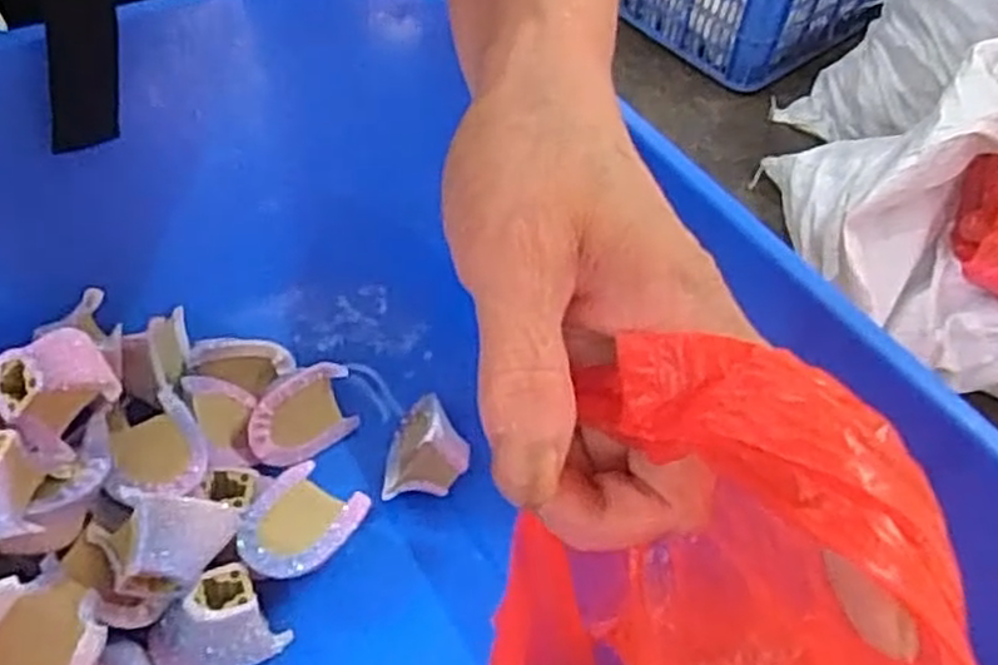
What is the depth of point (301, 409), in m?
0.431
